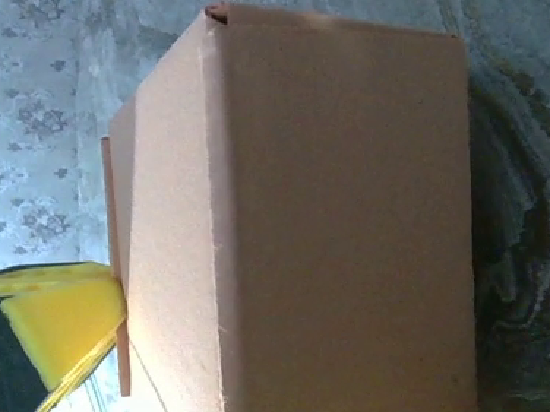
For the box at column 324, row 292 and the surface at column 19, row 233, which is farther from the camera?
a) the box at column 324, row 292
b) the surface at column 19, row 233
b) the surface at column 19, row 233

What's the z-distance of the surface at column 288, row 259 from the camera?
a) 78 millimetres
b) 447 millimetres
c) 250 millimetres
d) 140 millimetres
a) 78 millimetres

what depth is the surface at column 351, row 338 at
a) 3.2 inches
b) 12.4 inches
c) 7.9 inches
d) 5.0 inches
a) 3.2 inches

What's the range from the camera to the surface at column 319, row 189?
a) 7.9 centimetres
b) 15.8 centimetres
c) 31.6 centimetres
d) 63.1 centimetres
a) 7.9 centimetres

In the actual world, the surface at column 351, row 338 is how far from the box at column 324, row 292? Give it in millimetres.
8 millimetres

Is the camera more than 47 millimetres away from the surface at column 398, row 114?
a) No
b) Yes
b) Yes

